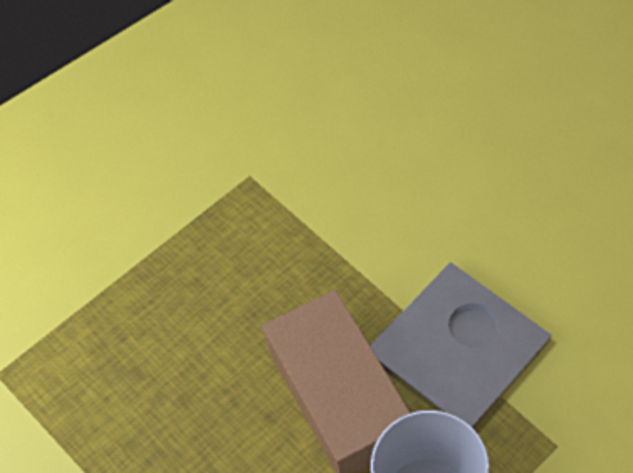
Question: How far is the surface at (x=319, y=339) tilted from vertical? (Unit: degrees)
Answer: 90

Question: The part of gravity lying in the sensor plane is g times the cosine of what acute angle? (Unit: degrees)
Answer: 58

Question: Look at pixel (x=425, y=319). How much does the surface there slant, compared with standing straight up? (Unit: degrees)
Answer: 90

